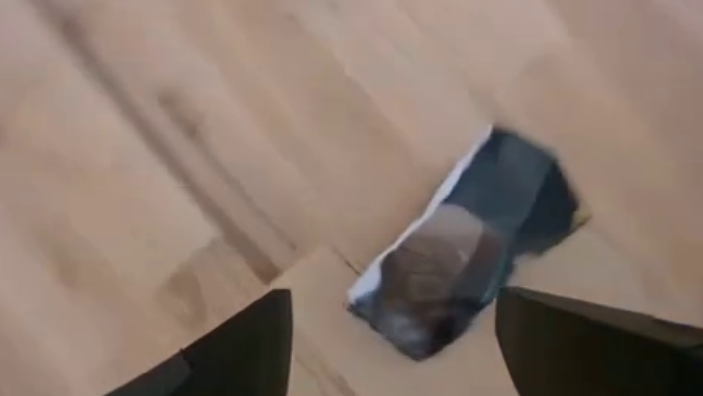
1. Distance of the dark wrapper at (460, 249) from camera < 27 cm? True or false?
true
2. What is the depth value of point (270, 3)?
22 cm from the camera.
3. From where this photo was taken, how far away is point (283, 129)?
I'd estimate 22 cm.
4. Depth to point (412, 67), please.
The camera is 22 cm from point (412, 67).
